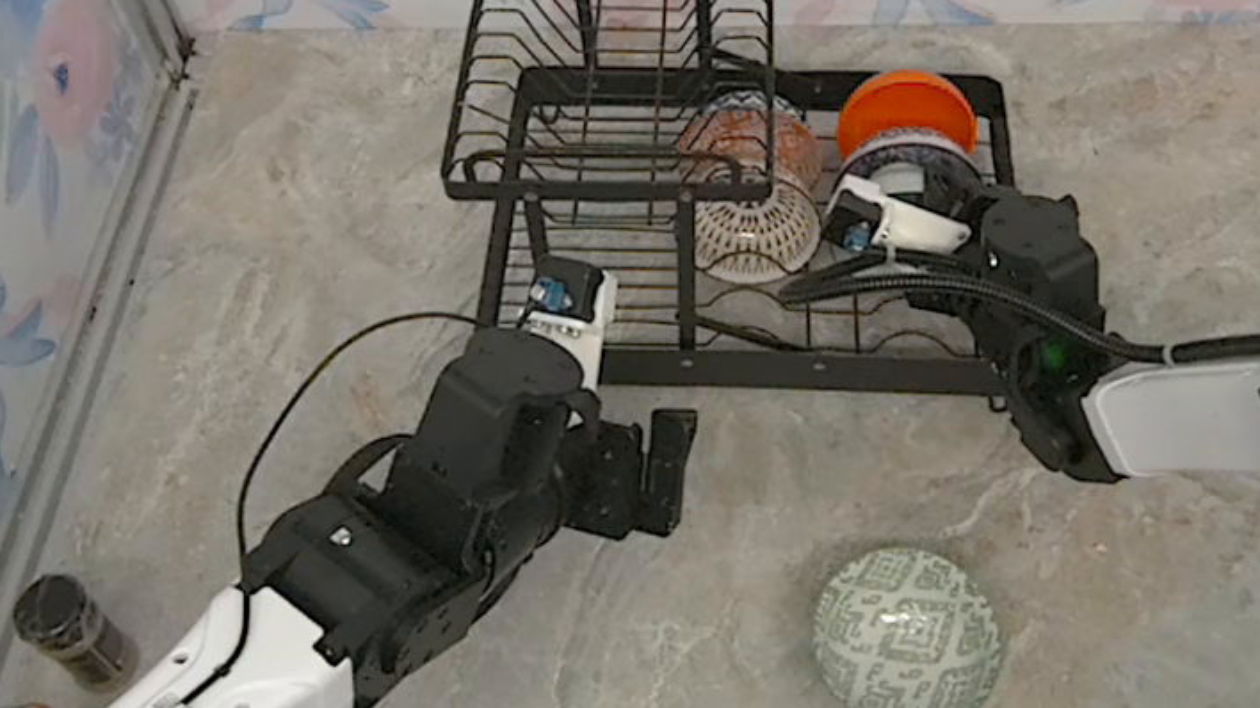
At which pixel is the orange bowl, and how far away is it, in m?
(896, 102), 1.073 m
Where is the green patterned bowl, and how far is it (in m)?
(908, 641), 0.873 m
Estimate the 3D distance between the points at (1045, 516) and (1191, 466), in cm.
27.5
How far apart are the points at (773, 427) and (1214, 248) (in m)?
0.40
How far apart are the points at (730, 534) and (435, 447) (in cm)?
38.5
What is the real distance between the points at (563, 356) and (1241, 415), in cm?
32.3
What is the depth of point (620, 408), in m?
0.99
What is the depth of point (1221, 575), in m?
0.91
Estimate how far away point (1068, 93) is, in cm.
119.8
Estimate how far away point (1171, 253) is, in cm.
108.9
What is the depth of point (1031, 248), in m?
0.78
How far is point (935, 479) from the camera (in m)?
0.96
